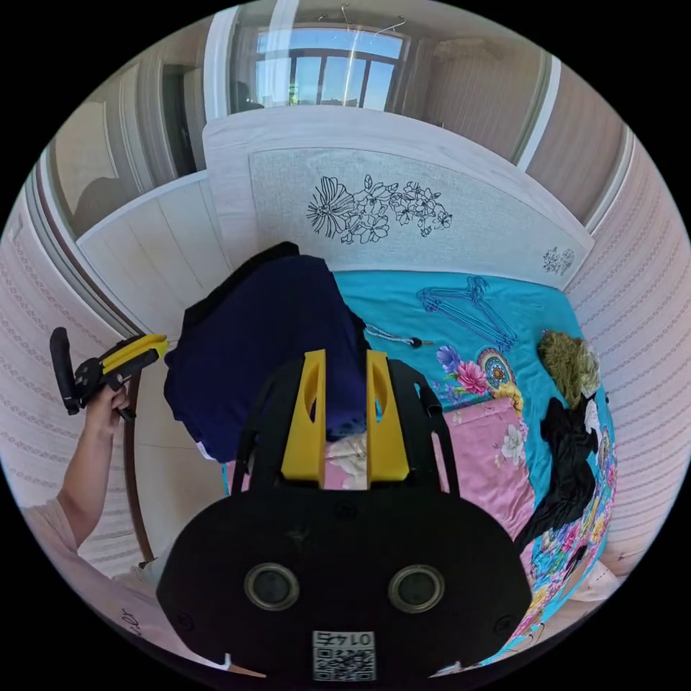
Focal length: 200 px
| farther item, point (485, 435) vs point (372, 245) | point (372, 245) |
| front-most of point (497, 437), point (194, 284) | point (497, 437) |
| point (400, 232) range from camera | 58.6 centimeters |
| point (424, 246) camera range | 63.8 centimeters |
| camera range to point (455, 427) | 50.5 centimeters |
